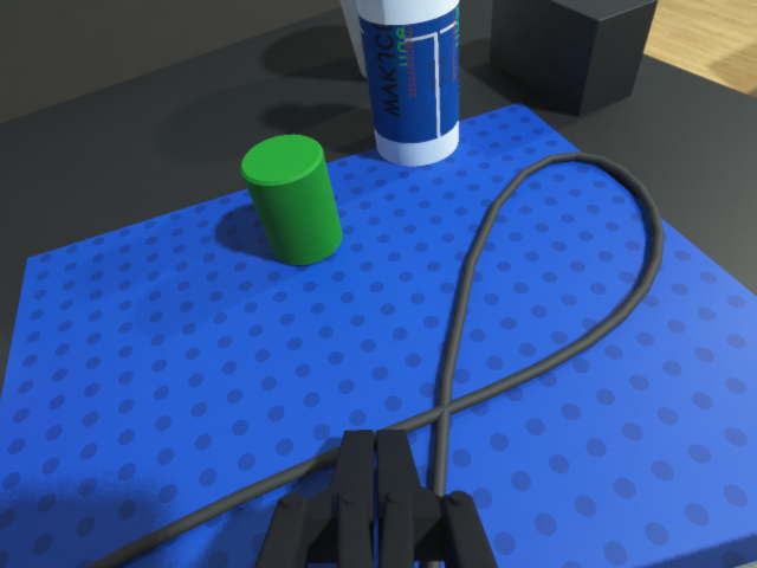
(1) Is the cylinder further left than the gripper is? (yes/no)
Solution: Yes.
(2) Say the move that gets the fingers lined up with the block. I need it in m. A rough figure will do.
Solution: 0.11 right; 0.17 up
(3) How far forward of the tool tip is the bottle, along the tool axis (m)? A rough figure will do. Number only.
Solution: 0.09
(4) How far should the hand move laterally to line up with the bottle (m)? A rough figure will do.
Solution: 0.02 right
